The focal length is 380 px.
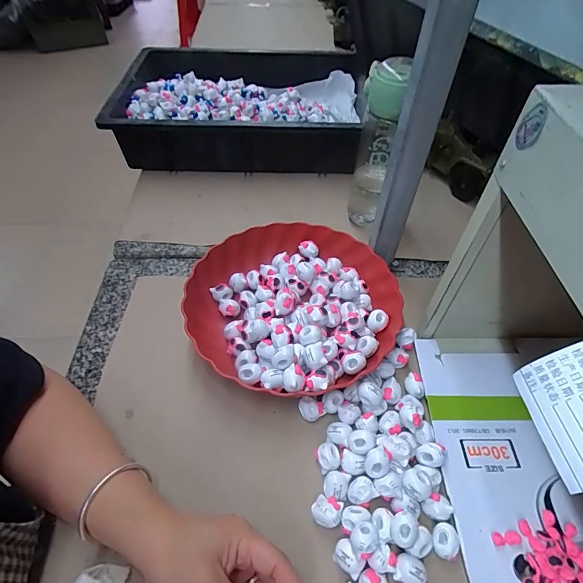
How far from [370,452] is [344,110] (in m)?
0.713

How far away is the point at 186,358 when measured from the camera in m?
0.428

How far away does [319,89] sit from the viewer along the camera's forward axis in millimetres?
851

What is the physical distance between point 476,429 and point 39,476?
0.393 meters

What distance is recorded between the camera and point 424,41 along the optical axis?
32.5 cm

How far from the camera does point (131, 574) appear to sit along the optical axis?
29.8 cm

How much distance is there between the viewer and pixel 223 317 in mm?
466

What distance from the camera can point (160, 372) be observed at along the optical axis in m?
0.423

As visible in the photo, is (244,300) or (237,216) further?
(237,216)

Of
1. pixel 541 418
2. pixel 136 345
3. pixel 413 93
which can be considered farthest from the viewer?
pixel 136 345

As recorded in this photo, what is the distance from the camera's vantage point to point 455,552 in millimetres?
302

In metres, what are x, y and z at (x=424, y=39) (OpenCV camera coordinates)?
(0.110, -0.209, 0.325)

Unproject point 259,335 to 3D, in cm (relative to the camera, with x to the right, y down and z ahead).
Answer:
(-3.5, 4.7, 40.4)

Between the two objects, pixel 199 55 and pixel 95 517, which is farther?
pixel 199 55

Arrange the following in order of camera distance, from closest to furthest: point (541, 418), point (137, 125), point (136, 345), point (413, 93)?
1. point (541, 418)
2. point (413, 93)
3. point (136, 345)
4. point (137, 125)

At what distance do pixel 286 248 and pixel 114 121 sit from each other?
0.341m

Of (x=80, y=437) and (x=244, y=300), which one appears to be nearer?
(x=80, y=437)

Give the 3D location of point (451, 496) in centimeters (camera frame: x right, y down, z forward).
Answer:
(14.2, 18.3, 32.9)

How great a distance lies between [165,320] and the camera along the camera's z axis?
461 mm

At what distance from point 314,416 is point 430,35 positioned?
351 millimetres

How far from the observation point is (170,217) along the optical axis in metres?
0.582

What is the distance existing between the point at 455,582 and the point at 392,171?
0.381 meters

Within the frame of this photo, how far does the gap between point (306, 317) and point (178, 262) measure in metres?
0.220
